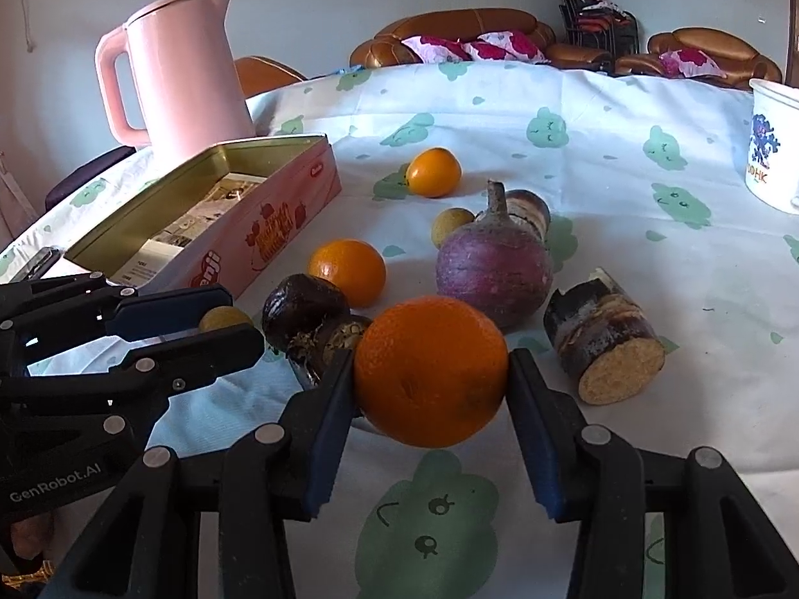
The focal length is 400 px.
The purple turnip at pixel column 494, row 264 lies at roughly 15.6 centimetres from the camera.
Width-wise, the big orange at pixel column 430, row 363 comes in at 4.2 centimetres.
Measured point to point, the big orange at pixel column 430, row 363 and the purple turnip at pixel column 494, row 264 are 6.7 centimetres apart.
